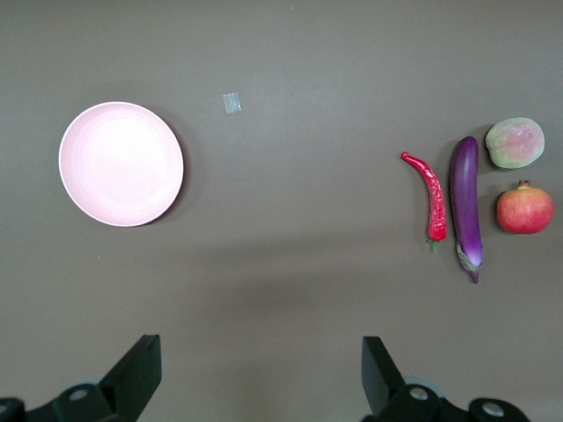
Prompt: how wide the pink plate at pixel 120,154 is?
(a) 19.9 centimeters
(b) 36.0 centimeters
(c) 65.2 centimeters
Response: (a)

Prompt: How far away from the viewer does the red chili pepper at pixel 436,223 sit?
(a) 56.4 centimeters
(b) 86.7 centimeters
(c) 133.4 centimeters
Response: (a)

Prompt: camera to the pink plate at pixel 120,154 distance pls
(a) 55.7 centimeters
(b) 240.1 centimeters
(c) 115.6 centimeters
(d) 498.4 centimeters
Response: (a)

